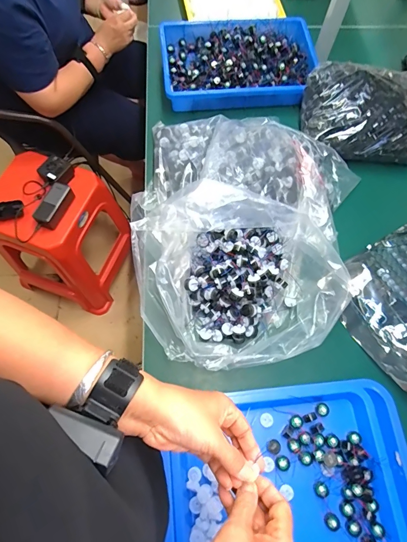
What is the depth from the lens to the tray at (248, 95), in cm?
82.5
